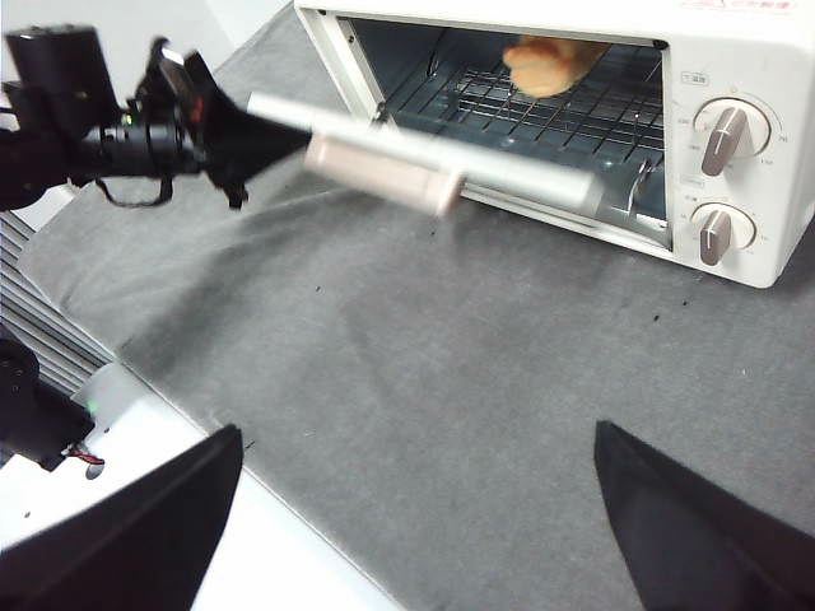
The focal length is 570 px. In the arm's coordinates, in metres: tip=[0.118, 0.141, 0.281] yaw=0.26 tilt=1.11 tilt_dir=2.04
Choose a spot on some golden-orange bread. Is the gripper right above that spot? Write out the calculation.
Golden-orange bread: pixel (548, 64)
Where the gripper would land: below the picture
Error right in the picture ≈ 0.049 m
Error up in the picture ≈ 0.310 m
Picture right, in the arm's axes = (cos(yaw), sin(yaw)) = (cos(0.26), sin(0.26)) = (0.966, 0.257)
Picture up, in the arm's axes = (-sin(yaw), cos(yaw)) = (-0.257, 0.966)
Move = error right * picture right + error up * picture up = 0.049 * (0.966, 0.257) + 0.310 * (-0.257, 0.966) = (-0.032, 0.312) m
Goal = tip + move = (0.118, 0.141) + (-0.032, 0.312) = (0.086, 0.453) m
Distance to move = sqrt((-0.032)^2 + 0.312^2) = 0.314 m
Lined up (within 0.02 m)? 0.314 >= 0.02, so no
